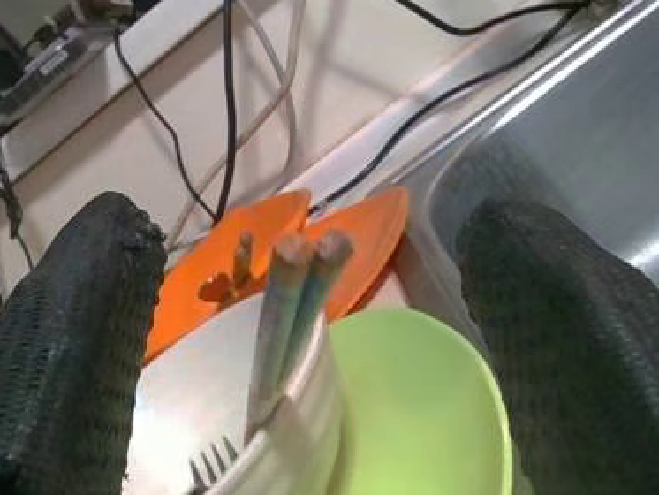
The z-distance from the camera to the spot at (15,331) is 3in.
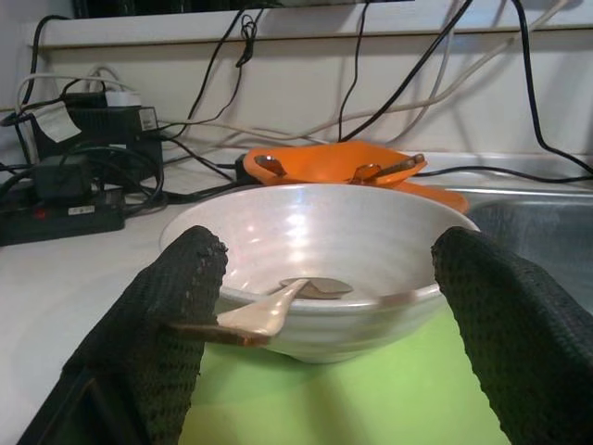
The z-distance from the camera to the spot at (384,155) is 18in.
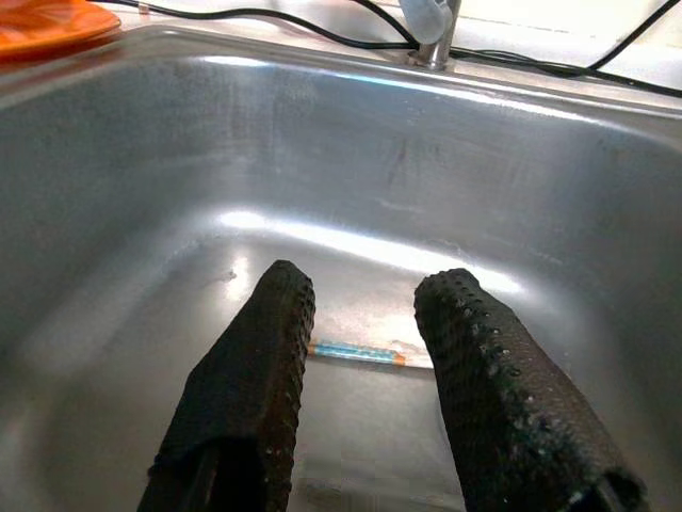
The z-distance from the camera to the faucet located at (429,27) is 13in.
